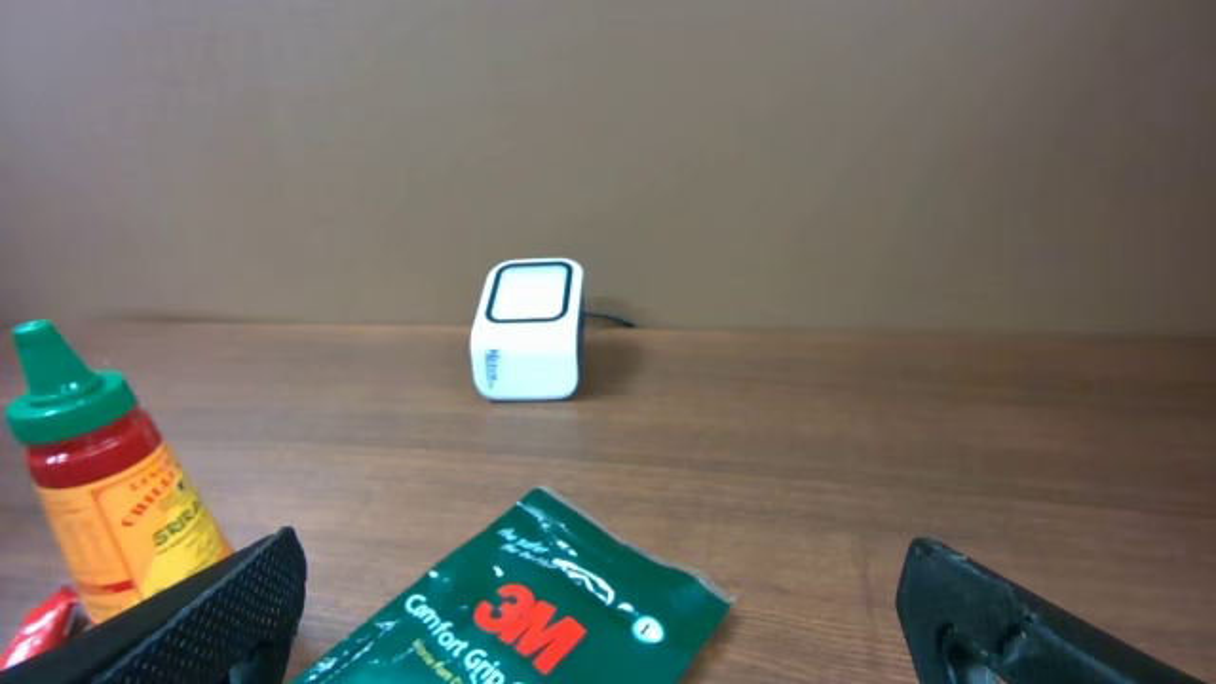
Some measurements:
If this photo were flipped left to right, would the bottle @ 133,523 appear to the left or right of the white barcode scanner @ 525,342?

Right

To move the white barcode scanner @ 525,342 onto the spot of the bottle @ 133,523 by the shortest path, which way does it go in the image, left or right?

Left

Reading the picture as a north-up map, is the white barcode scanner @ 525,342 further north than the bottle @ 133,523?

Yes

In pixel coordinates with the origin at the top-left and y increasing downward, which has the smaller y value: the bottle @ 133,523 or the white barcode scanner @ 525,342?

The white barcode scanner

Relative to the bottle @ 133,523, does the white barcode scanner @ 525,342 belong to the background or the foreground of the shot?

The background

